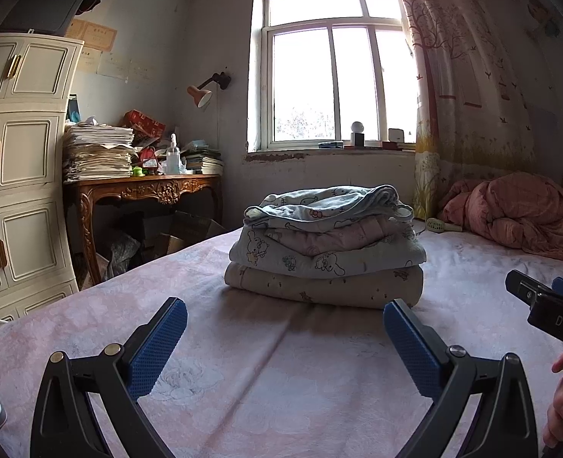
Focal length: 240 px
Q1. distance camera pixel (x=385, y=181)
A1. 108 centimetres

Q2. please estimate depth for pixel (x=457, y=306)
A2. 28 centimetres

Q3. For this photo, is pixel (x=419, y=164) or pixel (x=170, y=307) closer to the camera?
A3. pixel (x=170, y=307)

